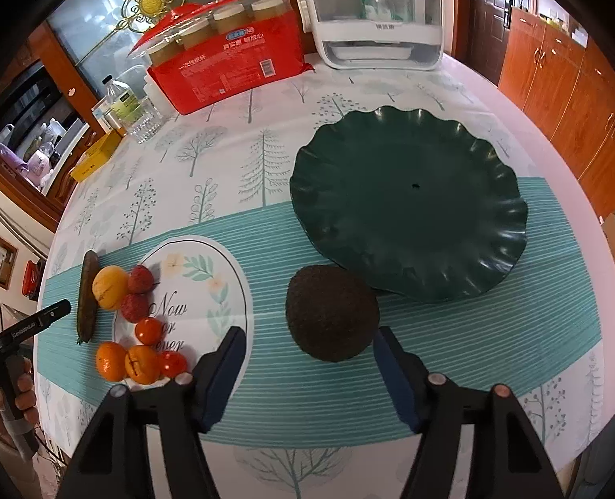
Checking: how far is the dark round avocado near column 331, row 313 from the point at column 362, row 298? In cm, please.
Around 2.1 centimeters.
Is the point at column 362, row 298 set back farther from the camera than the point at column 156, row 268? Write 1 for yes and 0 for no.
0
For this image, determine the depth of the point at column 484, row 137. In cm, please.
Maybe 24.6 centimeters.
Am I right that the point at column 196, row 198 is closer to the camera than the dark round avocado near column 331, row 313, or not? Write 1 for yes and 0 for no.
0
